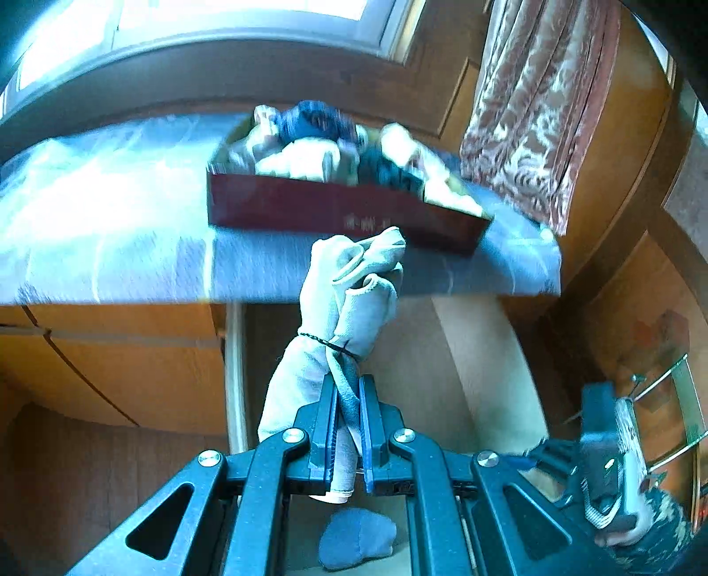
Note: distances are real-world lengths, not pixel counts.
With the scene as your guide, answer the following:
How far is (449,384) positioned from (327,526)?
0.26m

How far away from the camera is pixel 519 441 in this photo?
0.27 m

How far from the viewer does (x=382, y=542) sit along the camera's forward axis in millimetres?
201

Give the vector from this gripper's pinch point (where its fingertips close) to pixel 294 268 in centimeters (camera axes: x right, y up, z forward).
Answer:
(-4.1, 6.5, 7.0)

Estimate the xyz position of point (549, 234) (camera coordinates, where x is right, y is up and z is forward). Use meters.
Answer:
(0.411, 0.153, 0.433)

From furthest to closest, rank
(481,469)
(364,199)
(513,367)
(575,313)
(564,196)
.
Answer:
1. (575,313)
2. (564,196)
3. (513,367)
4. (364,199)
5. (481,469)

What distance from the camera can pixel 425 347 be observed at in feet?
1.30

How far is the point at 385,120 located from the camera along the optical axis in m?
0.51

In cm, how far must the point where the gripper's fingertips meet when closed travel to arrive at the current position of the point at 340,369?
2.8

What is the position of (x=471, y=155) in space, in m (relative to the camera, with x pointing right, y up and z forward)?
(0.265, 0.333, 0.484)

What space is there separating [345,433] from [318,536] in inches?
8.62

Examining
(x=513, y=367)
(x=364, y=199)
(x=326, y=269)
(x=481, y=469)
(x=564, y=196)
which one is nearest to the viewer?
(x=481, y=469)

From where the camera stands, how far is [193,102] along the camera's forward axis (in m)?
0.38

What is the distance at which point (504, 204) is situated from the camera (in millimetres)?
435

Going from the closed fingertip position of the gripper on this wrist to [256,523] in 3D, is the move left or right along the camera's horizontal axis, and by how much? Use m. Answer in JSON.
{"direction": "left", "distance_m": 0.020}

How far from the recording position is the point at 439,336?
0.41 meters

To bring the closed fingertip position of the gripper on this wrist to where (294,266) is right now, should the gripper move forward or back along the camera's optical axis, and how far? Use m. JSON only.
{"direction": "forward", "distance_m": 0.070}

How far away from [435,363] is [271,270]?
0.941ft

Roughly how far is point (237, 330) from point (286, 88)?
521 mm

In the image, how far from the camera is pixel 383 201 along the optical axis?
8.18 inches

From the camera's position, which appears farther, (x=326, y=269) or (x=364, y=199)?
(x=364, y=199)

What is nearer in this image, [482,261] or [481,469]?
[481,469]

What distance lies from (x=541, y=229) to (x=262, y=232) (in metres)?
0.55

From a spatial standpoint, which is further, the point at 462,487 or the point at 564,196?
the point at 564,196

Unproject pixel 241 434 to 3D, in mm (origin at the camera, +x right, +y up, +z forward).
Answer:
(-72, -84, 157)

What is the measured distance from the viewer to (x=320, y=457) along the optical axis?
7.0cm

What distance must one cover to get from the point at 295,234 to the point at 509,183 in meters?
0.52
